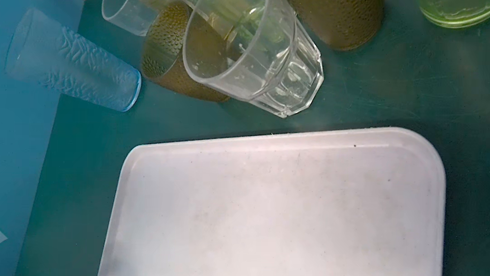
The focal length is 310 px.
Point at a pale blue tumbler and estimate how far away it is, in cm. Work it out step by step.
Position in the image: (53, 58)
Edge pixels: (59, 91), (89, 40)
Size in the image = √((89 - 59)² + (91 - 40)²) = 59 px
Actual size ≈ 7.1 cm
Depth = focal length × actual size / size in the image = 310 × 7.1 / 59 = 37.3 cm
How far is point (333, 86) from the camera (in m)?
0.252
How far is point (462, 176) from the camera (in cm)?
18.2
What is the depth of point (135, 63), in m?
0.484
